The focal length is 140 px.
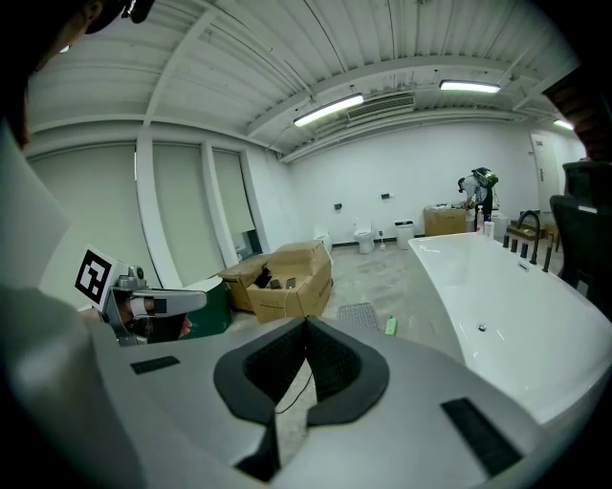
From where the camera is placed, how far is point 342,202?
3.309 m

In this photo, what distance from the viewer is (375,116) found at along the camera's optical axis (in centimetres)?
201.7

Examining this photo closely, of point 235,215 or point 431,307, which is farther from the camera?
point 235,215

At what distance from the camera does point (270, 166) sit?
297.0 centimetres

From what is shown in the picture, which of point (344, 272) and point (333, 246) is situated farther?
point (333, 246)

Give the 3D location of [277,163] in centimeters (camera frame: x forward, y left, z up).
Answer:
(321.9, 71.1, 198.9)

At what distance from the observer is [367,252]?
2725mm

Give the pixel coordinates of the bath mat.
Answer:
[361, 314]

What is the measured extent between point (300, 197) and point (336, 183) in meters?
1.008

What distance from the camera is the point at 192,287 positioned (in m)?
1.357

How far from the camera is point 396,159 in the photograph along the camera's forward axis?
8.219ft

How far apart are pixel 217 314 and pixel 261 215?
189.1cm

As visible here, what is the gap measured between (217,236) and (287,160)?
2.531 metres

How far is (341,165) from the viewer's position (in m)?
3.067

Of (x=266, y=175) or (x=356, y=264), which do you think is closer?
(x=356, y=264)

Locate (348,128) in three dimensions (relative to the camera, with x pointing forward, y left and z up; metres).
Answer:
(2.372, -0.835, 2.343)

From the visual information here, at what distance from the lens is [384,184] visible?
2.774 m

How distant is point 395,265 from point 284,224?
92.17 inches
